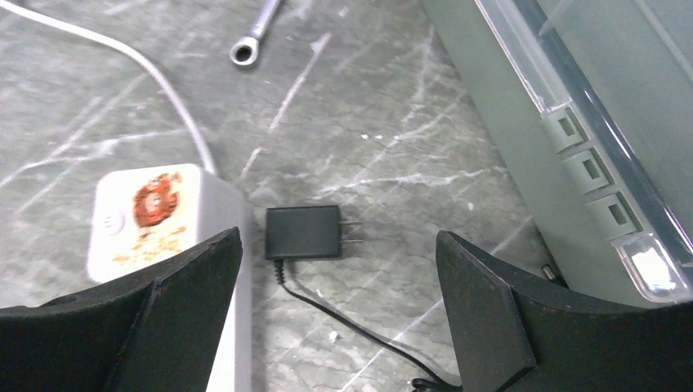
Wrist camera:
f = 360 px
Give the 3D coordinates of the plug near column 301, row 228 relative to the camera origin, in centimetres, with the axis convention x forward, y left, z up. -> [23.0, 3.3, -2.2]
